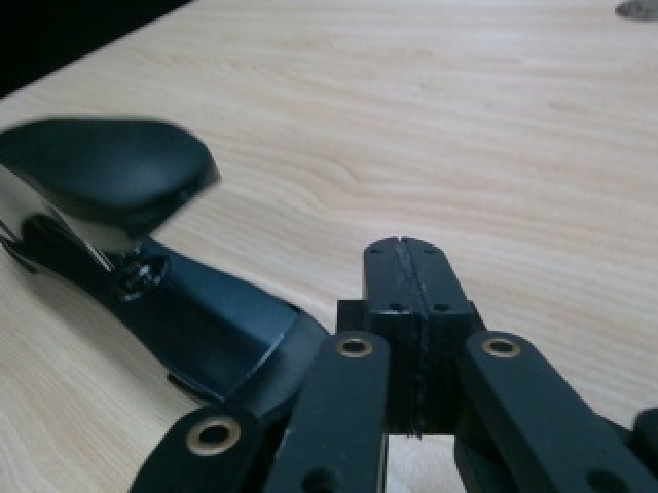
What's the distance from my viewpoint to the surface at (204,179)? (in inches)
4.1 in
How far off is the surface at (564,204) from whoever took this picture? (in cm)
20.2 cm
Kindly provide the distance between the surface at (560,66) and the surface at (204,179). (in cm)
28.4 cm
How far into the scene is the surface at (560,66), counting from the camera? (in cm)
29.1 cm
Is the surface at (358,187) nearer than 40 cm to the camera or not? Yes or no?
yes
